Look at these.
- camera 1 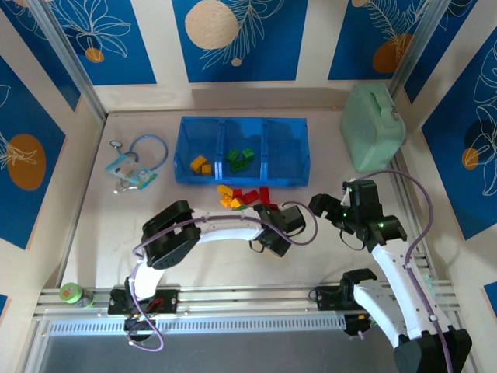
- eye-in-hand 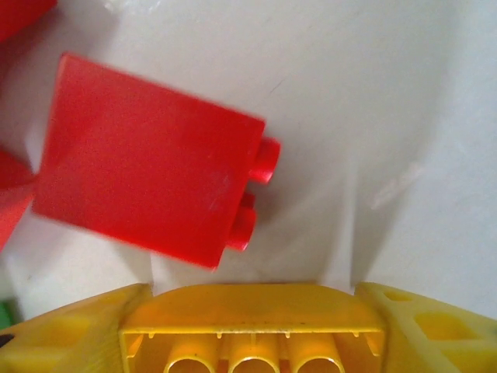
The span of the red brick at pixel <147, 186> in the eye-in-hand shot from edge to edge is 0.037 meters.
